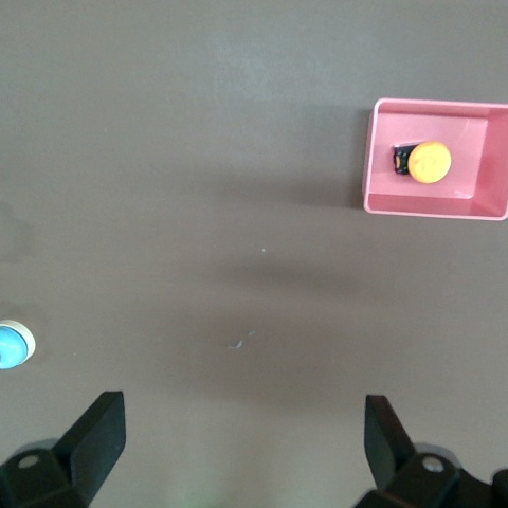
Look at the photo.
Is the 9 centimeters opening of the gripper wide enough for the yellow button at (429,163)? Reply YES or NO.
YES
With respect to the yellow button at (429,163), what is the relative position of the pink bin at (483,134) along the camera's left/right, up/down and forward/back axes? Answer in centimeters.
right: 8.5 centimeters / up: 4.7 centimeters / forward: 6.6 centimeters
